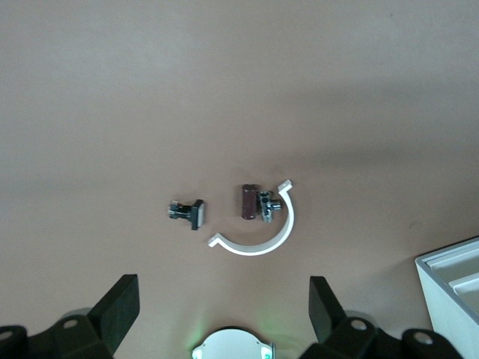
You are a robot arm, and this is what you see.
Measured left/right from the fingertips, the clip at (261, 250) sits 0.049 m right.
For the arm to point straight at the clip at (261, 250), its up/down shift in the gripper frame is 0.108 m down.
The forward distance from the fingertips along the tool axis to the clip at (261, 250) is 0.402 m.
